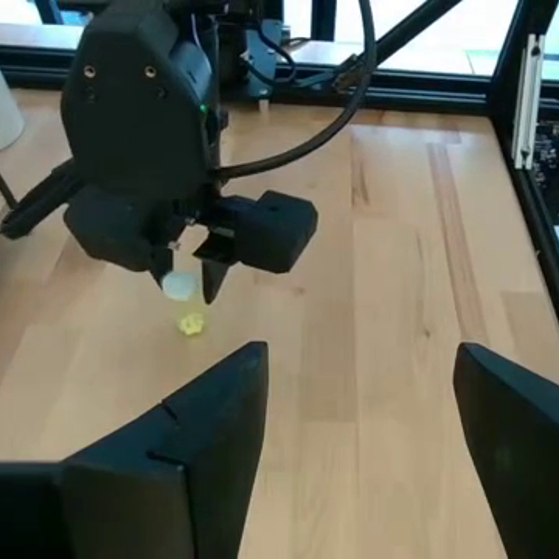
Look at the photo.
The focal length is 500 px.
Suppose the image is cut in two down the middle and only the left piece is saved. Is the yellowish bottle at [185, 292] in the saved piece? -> yes
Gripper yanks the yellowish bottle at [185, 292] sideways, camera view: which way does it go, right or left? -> right
